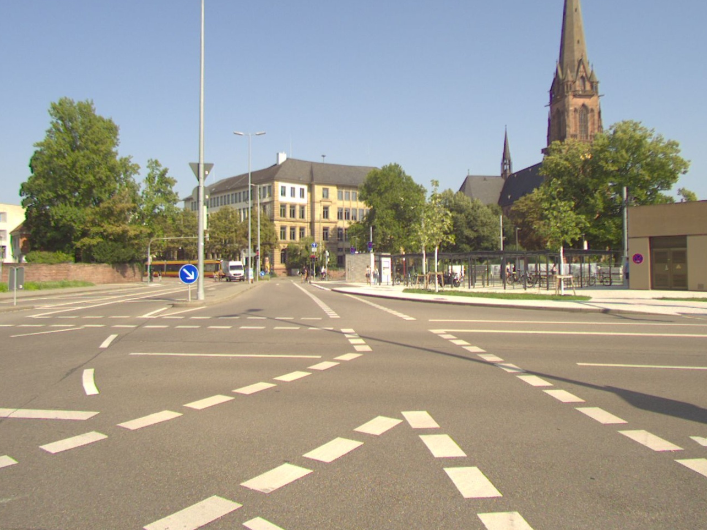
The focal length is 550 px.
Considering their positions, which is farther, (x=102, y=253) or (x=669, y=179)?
(x=669, y=179)

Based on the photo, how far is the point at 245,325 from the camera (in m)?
12.1

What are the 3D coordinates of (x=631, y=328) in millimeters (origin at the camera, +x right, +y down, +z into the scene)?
(5687, 1260, 11542)

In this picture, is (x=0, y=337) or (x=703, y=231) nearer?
(x=0, y=337)

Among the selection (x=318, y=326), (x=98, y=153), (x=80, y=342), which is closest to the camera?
(x=80, y=342)

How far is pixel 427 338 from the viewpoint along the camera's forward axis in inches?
401

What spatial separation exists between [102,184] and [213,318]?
201ft

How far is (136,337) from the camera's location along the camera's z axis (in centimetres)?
1040

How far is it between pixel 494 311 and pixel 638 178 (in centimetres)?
6381

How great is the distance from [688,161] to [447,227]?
58.3 m

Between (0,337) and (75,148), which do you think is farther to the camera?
(75,148)

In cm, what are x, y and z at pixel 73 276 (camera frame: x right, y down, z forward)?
(-2988, 118, 5757)

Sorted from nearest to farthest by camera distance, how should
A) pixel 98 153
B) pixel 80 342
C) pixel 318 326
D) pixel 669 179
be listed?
pixel 80 342 < pixel 318 326 < pixel 98 153 < pixel 669 179

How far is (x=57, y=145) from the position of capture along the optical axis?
63.5 meters

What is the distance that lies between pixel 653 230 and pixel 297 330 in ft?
84.8

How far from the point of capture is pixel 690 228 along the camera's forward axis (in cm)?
2894

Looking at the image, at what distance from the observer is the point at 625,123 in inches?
2989

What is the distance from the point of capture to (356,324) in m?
12.4

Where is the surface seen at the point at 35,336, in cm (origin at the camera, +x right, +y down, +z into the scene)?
(-615, 134, 1045)

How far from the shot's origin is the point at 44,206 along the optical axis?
77.9 metres

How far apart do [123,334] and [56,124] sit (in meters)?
70.1

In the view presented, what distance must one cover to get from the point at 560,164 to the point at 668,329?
242 ft

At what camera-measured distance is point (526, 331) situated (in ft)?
36.5
